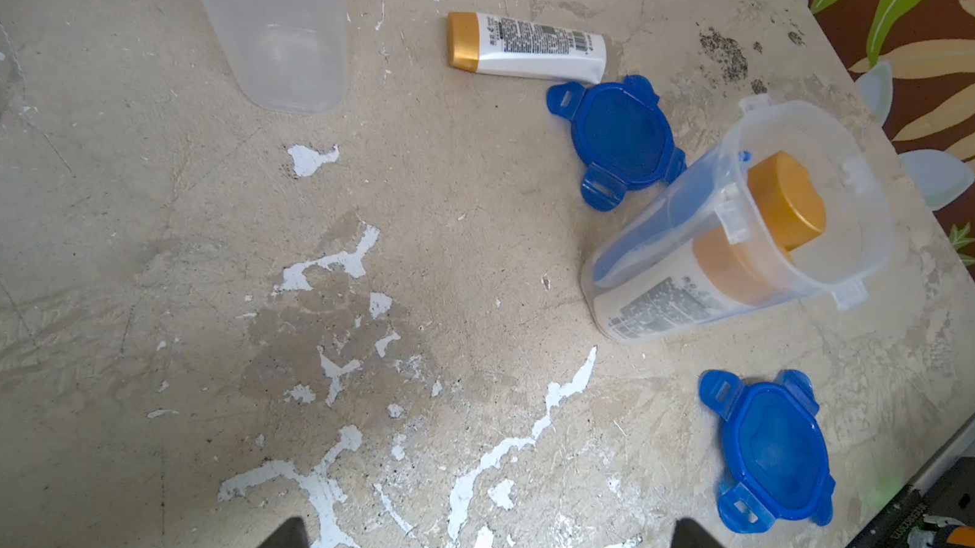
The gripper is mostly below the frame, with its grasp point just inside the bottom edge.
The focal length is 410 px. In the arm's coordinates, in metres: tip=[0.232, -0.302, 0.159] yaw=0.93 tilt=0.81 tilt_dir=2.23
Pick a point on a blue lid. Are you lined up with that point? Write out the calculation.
Blue lid: at (622, 135)
Where the gripper would land if it went straight down: (419, 490)
Offset right in the image ≈ 0.143 m
Offset up in the image ≈ 0.239 m
Image right, in the arm's axes = (cos(yaw), sin(yaw)) = (cos(0.93), sin(0.93)) = (0.598, 0.802)
Image up, in the arm's axes = (-sin(yaw), cos(yaw)) = (-0.802, 0.598)
Move = offset right × image right + offset up × image up = 0.143 × (0.598, 0.802) + 0.239 × (-0.802, 0.598) = (-0.106, 0.258) m
Target = tip + move = (0.232, -0.302) + (-0.106, 0.258) = (0.126, -0.044) m
Length of the move = √((-0.106)² + 0.258²) = 0.279 m
Lined up (within 0.02 m)? 0.279 ≥ 0.02, so no
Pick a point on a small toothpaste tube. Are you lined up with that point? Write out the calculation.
Small toothpaste tube: at (499, 46)
Where the gripper would land if it went straight down: (419, 490)
Offset right in the image ≈ 0.038 m
Offset up in the image ≈ 0.273 m
Image right, in the arm's axes = (cos(yaw), sin(yaw)) = (cos(0.93), sin(0.93)) = (0.598, 0.802)
Image up, in the arm's axes = (-sin(yaw), cos(yaw)) = (-0.802, 0.598)
Move = offset right × image right + offset up × image up = 0.038 × (0.598, 0.802) + 0.273 × (-0.802, 0.598) = (-0.196, 0.194) m
Target = tip + move = (0.232, -0.302) + (-0.196, 0.194) = (0.036, -0.108) m
Length of the move = √((-0.196)² + 0.194²) = 0.276 m
Lined up (within 0.02 m)? 0.276 ≥ 0.02, so no
